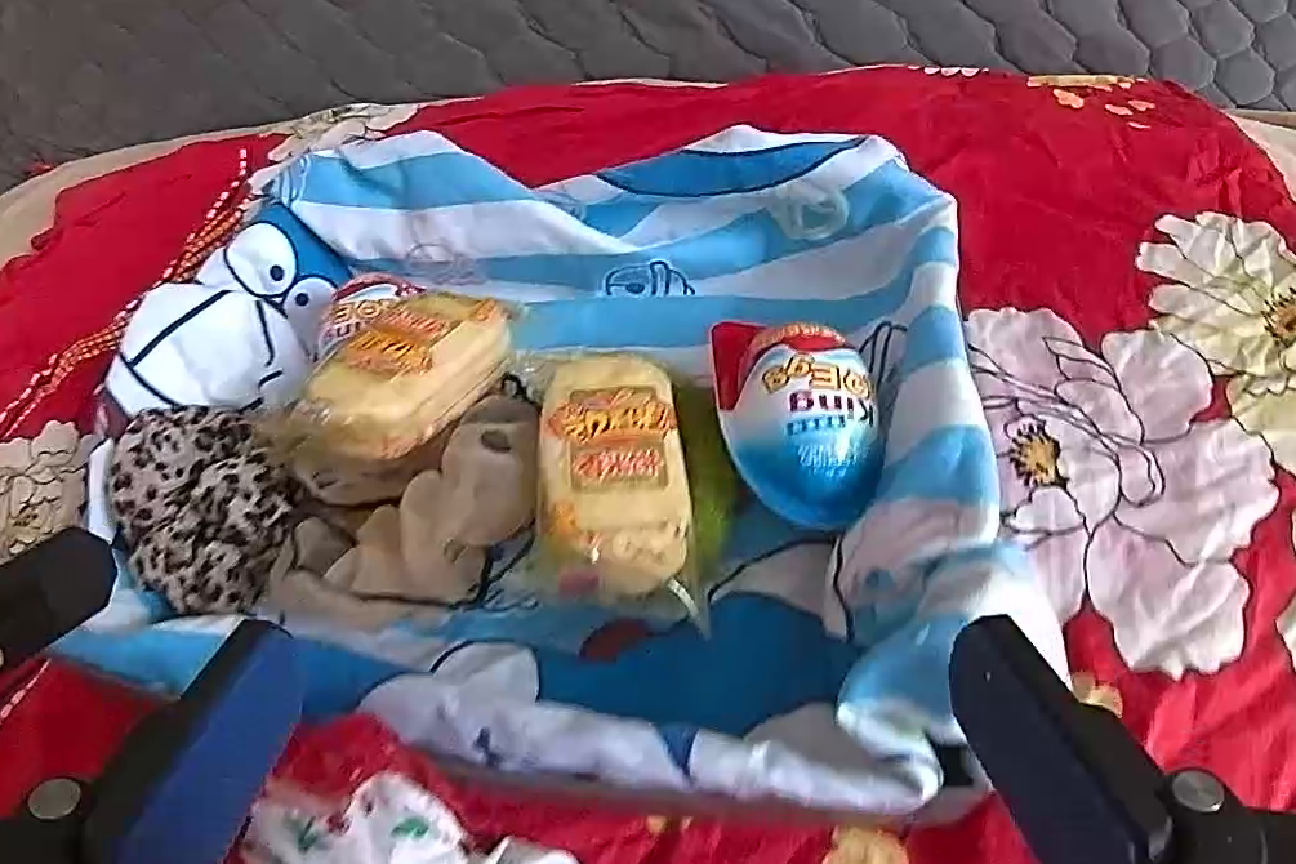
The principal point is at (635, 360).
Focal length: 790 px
pos of the blue-and-white egg-shaped snack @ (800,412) relative to cam, x right, y down, z forward, in cm Answer: [4.6, 0.4, 21.6]
